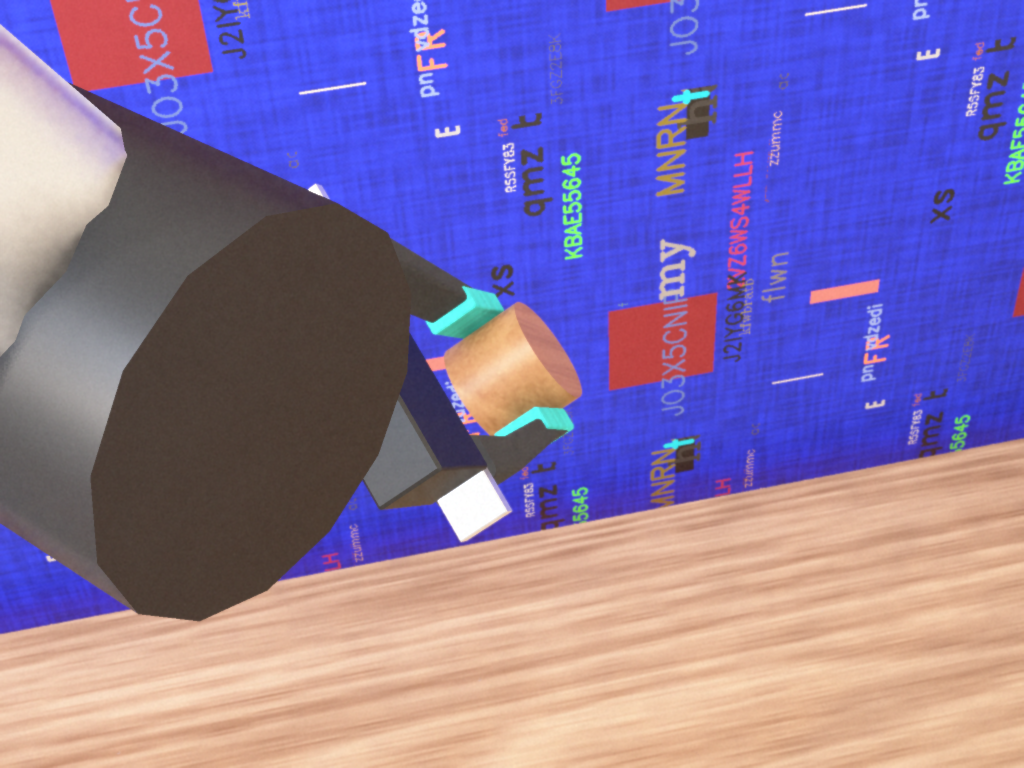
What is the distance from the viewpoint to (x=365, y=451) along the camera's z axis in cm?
39.5

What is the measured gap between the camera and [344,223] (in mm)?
351

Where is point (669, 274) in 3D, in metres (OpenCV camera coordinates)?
(0.090, -0.063, 0.919)

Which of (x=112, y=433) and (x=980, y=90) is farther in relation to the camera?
(x=980, y=90)

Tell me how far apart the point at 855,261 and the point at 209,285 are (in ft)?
2.22

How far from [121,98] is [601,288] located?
29.2 cm

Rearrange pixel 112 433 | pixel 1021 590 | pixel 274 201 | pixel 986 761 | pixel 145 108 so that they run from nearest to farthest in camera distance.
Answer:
pixel 112 433 < pixel 274 201 < pixel 145 108 < pixel 986 761 < pixel 1021 590

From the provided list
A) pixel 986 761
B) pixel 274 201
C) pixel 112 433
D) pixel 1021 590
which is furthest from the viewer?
pixel 1021 590

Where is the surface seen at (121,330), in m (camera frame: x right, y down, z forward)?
(-0.077, -0.011, 0.315)

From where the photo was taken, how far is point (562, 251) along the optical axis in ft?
2.92

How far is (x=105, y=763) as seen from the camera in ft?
2.95

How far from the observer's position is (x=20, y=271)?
1.048ft

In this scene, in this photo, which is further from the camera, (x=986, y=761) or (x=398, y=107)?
(x=986, y=761)

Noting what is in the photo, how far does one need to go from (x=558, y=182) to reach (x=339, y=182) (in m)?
0.12

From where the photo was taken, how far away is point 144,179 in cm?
33.9

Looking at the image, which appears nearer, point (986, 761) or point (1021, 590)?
point (986, 761)

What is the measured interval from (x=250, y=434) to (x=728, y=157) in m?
0.56

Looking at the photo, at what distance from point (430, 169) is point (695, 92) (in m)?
0.14

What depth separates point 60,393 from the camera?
1.048 ft

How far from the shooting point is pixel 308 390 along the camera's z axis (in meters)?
0.36

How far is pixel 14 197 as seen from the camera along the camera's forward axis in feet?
1.03

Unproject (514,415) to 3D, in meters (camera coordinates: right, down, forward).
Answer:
(0.001, 0.013, 0.647)

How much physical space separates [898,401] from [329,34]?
46.4cm
